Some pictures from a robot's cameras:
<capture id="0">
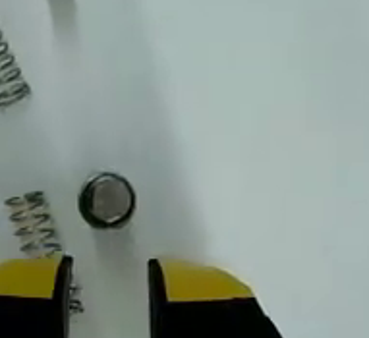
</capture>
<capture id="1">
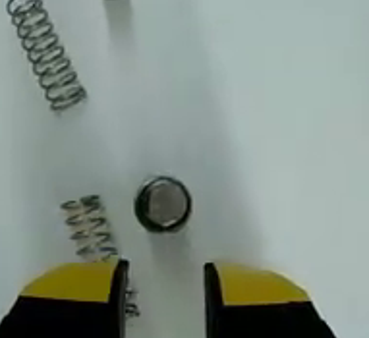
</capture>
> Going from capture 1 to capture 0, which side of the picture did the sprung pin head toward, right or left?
Left.
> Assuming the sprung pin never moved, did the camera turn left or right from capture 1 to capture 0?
Right.
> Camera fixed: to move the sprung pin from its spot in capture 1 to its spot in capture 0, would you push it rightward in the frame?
No.
